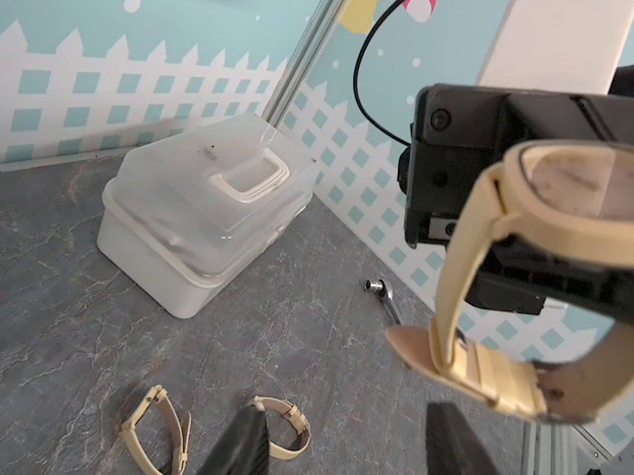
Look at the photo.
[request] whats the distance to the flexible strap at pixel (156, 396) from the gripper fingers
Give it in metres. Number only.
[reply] 0.344
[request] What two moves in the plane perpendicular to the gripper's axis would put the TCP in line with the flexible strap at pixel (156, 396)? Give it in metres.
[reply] left 0.166; down 0.230
